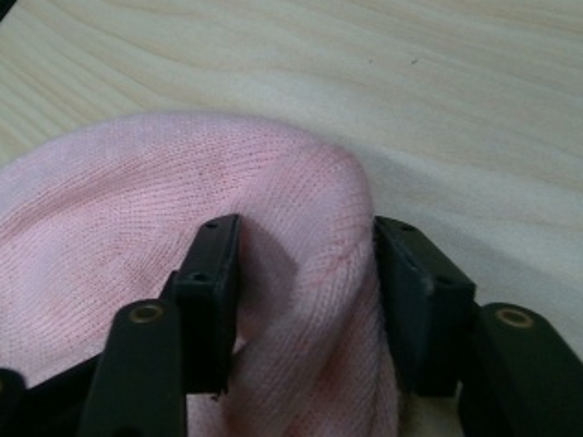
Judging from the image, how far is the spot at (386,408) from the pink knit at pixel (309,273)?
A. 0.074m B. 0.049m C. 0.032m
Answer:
C. 0.032m
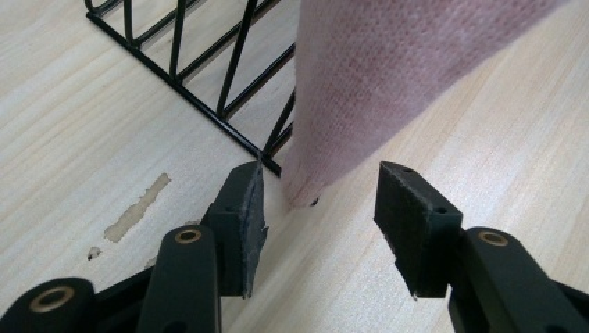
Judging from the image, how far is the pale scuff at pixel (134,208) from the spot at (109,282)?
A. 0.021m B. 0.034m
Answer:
B. 0.034m
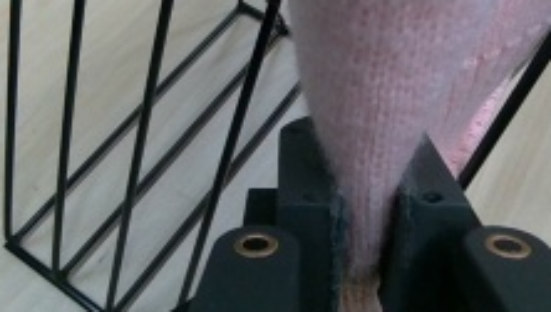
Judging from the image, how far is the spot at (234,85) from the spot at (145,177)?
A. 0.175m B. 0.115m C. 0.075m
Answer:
C. 0.075m
